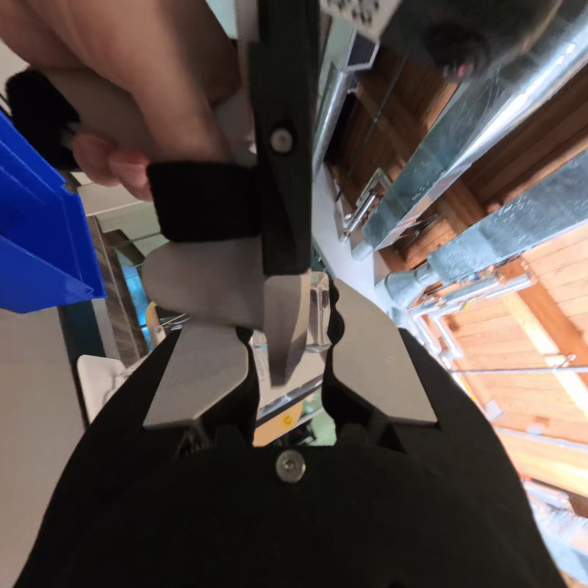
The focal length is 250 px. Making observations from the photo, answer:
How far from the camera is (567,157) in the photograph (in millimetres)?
1694

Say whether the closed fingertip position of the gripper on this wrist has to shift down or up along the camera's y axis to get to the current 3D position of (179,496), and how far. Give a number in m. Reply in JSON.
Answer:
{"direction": "down", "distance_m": 0.045}

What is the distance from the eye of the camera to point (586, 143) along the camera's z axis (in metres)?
1.595

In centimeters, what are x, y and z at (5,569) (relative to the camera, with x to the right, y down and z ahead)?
(-25.9, 24.8, 22.2)

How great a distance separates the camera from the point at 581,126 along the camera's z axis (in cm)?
158.9

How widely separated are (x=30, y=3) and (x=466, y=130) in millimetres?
2082

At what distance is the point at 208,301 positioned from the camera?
0.090 meters

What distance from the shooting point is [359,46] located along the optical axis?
200.0cm

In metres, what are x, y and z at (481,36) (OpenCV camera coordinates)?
(0.064, -0.088, 0.085)

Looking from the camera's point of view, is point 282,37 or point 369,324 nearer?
point 282,37

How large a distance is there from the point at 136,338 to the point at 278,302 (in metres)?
3.249

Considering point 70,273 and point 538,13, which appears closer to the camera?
point 538,13

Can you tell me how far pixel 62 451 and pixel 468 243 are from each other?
2.341 m

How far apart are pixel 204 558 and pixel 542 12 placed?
16.5 cm

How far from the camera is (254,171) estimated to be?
7.6 cm

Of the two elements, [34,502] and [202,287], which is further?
[34,502]

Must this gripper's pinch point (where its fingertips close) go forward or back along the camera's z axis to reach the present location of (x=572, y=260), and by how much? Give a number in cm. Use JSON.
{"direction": "forward", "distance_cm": 171.9}

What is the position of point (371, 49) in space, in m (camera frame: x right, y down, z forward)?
(0.644, -2.040, 2.056)

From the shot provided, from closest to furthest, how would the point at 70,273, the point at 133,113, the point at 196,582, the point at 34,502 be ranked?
the point at 196,582, the point at 133,113, the point at 34,502, the point at 70,273

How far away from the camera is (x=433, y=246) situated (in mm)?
2939

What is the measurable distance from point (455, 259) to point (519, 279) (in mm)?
439

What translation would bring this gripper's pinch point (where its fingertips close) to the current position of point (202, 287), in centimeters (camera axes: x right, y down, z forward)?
(-3.2, 0.4, -5.6)

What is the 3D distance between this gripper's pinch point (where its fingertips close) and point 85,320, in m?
0.554

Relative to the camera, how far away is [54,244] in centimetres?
39.5

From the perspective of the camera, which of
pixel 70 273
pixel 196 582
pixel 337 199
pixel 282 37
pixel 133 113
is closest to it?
pixel 196 582

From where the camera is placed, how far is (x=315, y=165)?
336.0cm

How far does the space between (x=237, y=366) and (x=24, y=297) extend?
40.9cm
